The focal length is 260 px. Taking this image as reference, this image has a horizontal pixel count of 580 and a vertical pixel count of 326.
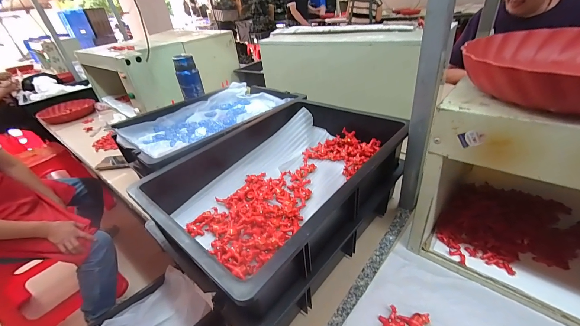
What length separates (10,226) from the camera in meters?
0.843

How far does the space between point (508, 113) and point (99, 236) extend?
124.5cm

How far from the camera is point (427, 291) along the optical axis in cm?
40.6

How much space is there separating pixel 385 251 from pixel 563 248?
27.4 centimetres

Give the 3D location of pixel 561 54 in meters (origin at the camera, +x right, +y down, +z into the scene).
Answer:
(0.398, -0.160, 0.379)

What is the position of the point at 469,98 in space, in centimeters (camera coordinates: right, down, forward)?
(23.0, -8.2, 33.1)

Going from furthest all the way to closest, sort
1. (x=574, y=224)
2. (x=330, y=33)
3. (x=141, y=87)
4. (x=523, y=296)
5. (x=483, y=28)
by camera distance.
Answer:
(x=141, y=87) > (x=330, y=33) > (x=483, y=28) > (x=574, y=224) > (x=523, y=296)

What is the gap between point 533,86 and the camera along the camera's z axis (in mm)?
253

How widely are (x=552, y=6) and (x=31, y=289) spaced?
2553 millimetres

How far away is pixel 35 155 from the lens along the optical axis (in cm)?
153.9

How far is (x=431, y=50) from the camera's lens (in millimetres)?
380

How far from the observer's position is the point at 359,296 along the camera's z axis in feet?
1.360

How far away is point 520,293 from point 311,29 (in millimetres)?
930

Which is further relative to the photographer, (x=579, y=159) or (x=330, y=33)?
(x=330, y=33)

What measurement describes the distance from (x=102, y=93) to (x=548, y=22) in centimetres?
200.3

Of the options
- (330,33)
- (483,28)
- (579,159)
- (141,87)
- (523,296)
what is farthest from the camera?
(141,87)

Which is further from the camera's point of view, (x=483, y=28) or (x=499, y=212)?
(x=483, y=28)

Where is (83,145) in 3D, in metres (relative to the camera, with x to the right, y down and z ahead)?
(-0.812, -0.070, 1.018)

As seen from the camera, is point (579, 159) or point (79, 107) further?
point (79, 107)

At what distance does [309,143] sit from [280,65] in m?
0.409

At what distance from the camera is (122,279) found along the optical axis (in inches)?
52.18

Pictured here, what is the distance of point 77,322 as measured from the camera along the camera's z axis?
1.187 metres

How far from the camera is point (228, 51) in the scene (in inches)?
51.49
